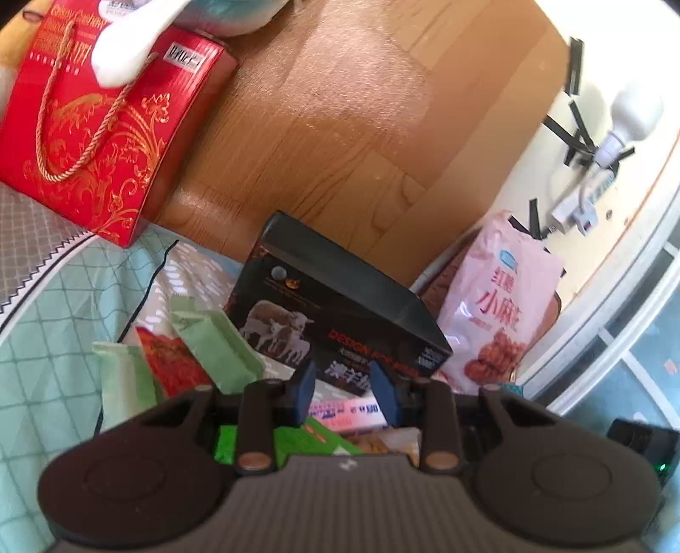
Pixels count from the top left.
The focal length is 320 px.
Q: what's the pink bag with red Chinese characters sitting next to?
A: the black box with sheep on it
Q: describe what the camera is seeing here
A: A gripper faces a bed-like surface with a wooden panel behind it, holding a red gift bag with a rope handle, a dark box with sheep pictured on it, a pink snack bag and several smaller packets.
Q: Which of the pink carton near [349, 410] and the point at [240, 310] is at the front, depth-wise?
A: In the comparison between the pink carton near [349, 410] and the point at [240, 310], the closer to the camera is the pink carton near [349, 410].
